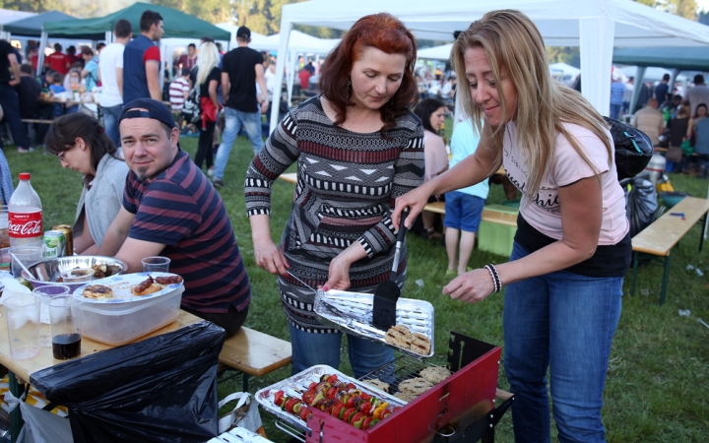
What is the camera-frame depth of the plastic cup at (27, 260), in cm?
246.9
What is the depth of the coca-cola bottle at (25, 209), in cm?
260.4
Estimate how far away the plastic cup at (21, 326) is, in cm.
188.4
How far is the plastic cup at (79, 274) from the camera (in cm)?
221.9
